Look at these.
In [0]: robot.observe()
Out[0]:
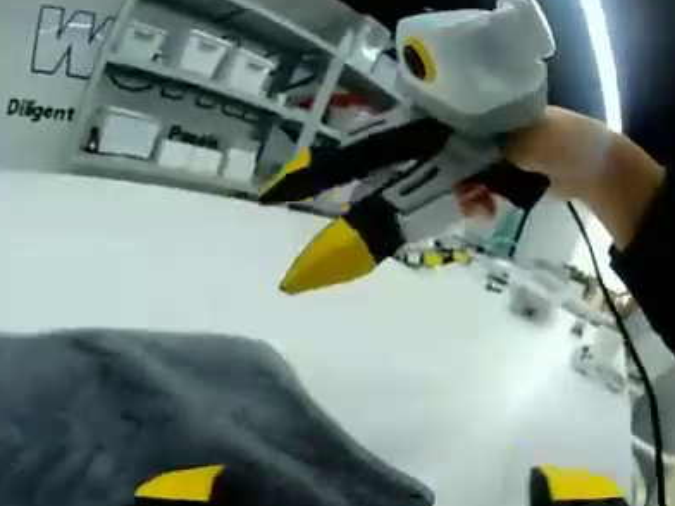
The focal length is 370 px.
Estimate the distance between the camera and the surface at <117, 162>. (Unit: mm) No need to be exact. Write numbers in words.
One thousand seven hundred eighty-five millimetres.
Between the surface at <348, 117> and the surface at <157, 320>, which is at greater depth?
The surface at <348, 117>.
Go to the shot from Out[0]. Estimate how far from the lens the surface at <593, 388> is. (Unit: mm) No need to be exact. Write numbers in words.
Four hundred ninety-one millimetres.
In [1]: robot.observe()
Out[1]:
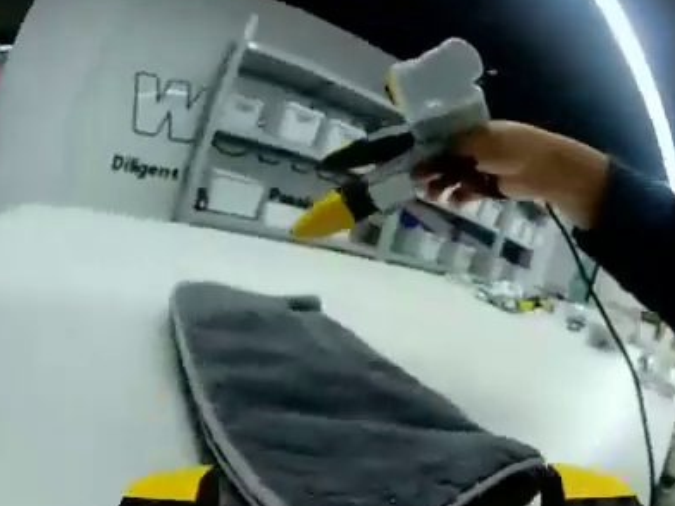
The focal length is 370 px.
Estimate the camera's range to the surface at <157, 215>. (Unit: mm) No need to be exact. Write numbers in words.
Two thousand four hundred fifty-eight millimetres.
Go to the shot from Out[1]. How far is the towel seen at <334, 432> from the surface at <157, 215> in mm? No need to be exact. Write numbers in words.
Two thousand six hundred seventy-five millimetres.
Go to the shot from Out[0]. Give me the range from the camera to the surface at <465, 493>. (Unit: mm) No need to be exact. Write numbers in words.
One hundred ninety-one millimetres.
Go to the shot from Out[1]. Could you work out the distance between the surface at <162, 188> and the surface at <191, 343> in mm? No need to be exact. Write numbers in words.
Two thousand five hundred fifty-five millimetres.
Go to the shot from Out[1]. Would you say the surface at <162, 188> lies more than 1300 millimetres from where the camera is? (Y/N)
Y.
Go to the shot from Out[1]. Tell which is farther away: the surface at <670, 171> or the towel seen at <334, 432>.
The surface at <670, 171>.
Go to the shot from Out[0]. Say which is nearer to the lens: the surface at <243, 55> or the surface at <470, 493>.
The surface at <470, 493>.
